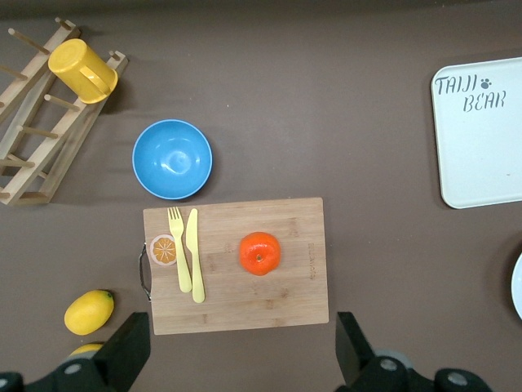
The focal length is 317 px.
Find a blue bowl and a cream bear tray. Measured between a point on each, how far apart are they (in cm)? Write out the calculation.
Blue bowl: at (172, 158), depth ≈ 57.1 cm
Cream bear tray: at (481, 155), depth ≈ 59.5 cm
Gap in the image plane ≈ 57.9 cm
Depth gap = 59.5 − 57.1 = 2.4 cm
Distance = √(gap in the image plane² + depth gap²) = √(57.9² + 2.4²) = 57.9 cm
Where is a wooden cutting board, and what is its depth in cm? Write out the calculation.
Location: (285, 302)
Opposite edges: (150, 271), (326, 260)
Size in pixels = √((326 − 150)² + (271 − 260)²) = 176 px
Real size ≈ 32.3 cm
Depth = focal length × real size / size in pixels = 317 × 32.3 / 176 = 58.2 cm
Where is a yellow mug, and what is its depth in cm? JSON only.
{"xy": [81, 71], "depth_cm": 46.6}
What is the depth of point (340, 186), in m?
0.595
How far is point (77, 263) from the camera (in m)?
0.591
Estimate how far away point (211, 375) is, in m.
0.605
